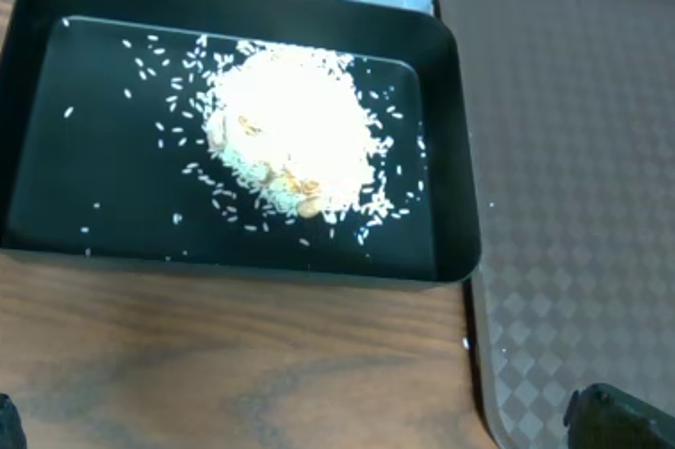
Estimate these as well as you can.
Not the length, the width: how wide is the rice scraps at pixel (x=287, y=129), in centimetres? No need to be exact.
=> About 12 centimetres
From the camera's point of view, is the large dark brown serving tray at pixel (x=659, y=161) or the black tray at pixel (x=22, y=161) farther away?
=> The large dark brown serving tray
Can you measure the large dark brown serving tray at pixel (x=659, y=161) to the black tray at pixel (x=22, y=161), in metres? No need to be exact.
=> About 0.43 metres
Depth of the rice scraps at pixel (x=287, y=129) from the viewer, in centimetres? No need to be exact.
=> About 37 centimetres
